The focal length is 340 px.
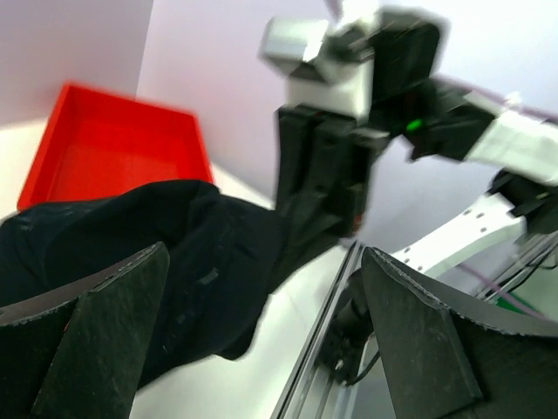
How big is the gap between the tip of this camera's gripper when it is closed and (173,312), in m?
0.078

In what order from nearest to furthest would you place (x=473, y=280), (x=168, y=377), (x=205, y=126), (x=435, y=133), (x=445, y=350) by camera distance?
(x=445, y=350)
(x=435, y=133)
(x=168, y=377)
(x=473, y=280)
(x=205, y=126)

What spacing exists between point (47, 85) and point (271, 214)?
70.5 cm

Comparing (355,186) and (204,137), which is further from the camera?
(204,137)

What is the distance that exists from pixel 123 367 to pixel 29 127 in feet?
2.516

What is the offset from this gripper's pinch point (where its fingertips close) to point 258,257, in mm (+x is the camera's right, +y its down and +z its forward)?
(-6, 12, 71)

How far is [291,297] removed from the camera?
628mm

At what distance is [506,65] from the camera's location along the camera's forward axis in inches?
23.17

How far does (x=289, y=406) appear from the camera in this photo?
1.533ft

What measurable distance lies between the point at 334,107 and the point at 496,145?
0.707 ft

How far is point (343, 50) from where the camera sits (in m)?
0.196

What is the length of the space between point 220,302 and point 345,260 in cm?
61.0

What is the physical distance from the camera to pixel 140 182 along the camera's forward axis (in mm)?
702

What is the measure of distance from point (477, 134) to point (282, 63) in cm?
20.9

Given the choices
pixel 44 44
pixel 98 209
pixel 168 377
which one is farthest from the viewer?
pixel 44 44

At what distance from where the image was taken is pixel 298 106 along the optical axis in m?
0.245

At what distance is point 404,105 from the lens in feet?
1.026

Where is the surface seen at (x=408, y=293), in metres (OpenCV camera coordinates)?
(0.038, 0.024, 0.098)

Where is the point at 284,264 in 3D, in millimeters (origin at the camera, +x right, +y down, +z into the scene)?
(5, 37, 244)

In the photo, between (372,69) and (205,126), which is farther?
(205,126)

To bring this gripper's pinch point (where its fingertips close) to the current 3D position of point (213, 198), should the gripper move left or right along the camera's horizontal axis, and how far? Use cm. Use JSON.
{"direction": "left", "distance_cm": 3.3}

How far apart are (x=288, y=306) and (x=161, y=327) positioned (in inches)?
17.36

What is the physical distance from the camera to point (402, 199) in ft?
2.515

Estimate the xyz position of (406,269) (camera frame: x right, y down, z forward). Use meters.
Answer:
(0.043, 0.019, 0.113)

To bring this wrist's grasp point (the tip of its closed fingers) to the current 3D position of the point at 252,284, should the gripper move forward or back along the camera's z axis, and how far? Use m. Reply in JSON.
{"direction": "forward", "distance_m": 0.069}

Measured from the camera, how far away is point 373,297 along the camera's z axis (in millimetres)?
133

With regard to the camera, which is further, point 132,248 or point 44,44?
point 44,44
